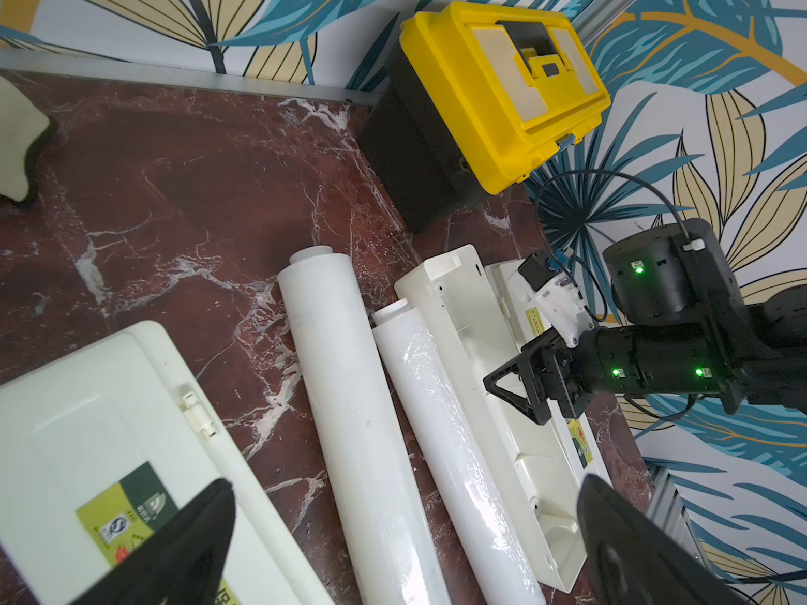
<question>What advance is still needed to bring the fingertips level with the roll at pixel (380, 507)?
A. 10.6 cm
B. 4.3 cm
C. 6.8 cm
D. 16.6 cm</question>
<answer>A</answer>
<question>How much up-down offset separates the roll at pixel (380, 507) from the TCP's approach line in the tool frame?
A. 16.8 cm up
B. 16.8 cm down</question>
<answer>B</answer>
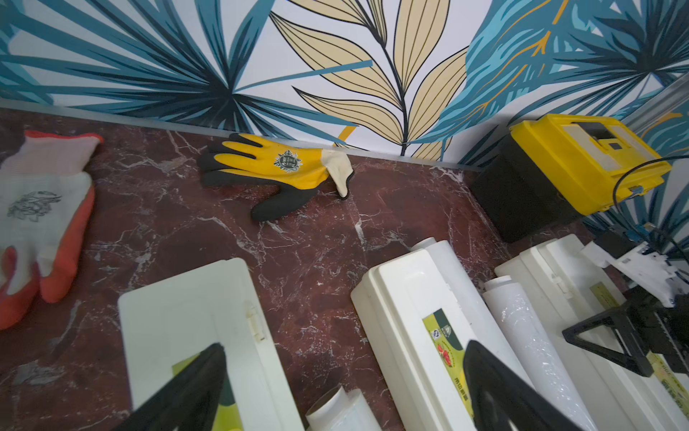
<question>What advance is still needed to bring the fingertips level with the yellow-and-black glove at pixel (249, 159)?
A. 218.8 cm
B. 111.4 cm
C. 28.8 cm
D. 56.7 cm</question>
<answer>C</answer>
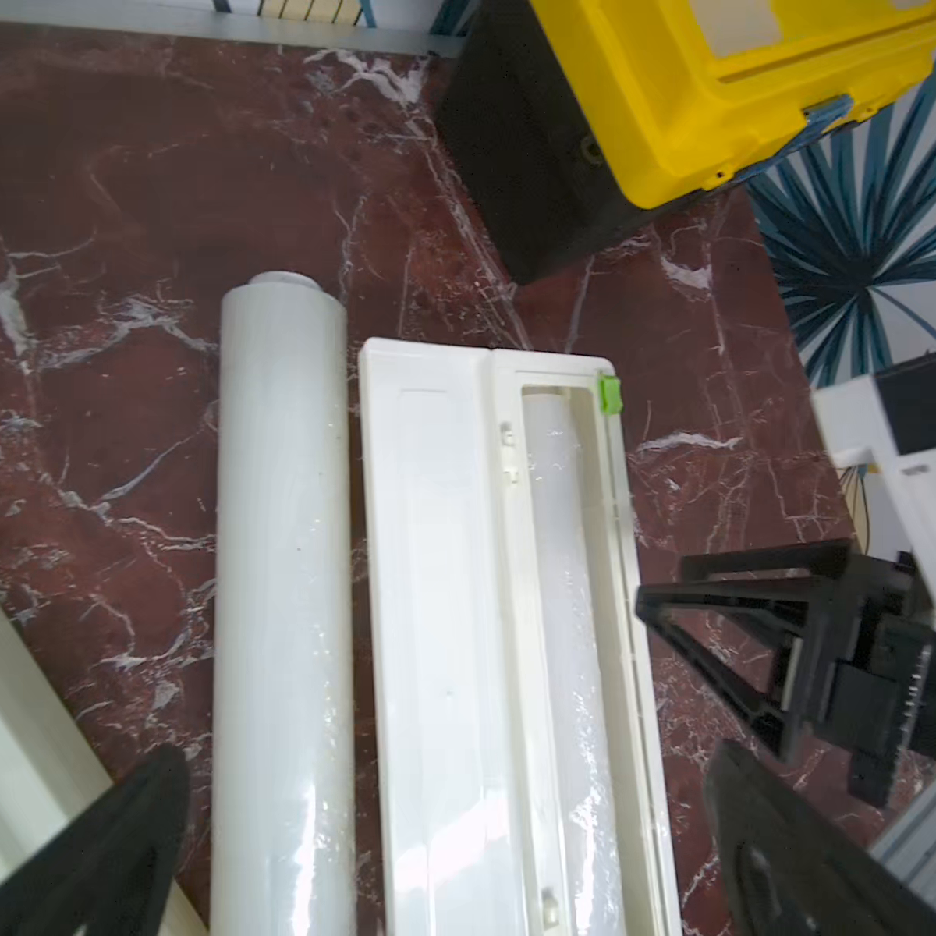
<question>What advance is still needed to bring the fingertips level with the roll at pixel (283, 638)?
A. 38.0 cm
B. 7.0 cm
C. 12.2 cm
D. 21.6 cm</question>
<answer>C</answer>
